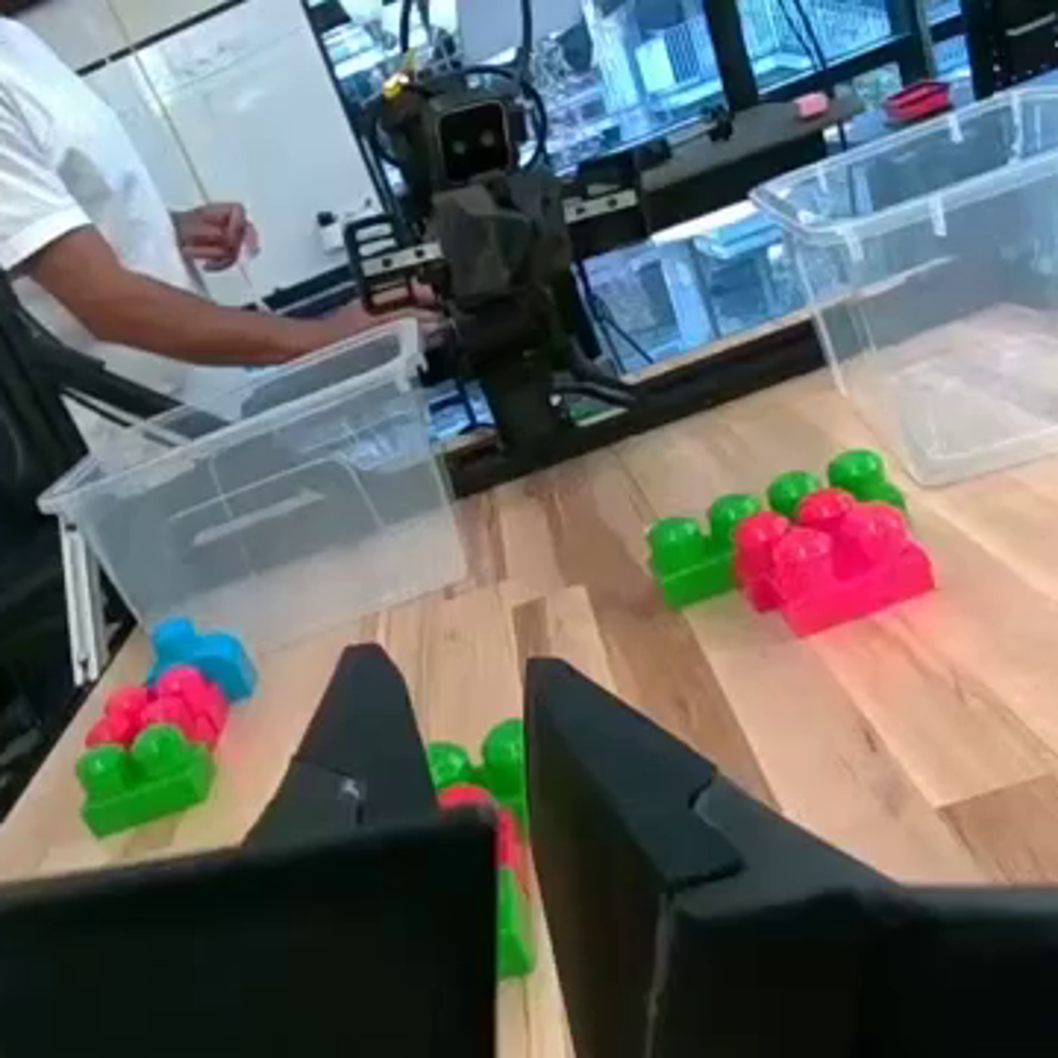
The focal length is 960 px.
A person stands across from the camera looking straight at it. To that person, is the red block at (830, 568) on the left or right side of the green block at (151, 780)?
left
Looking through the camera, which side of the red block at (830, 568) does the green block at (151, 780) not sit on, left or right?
right
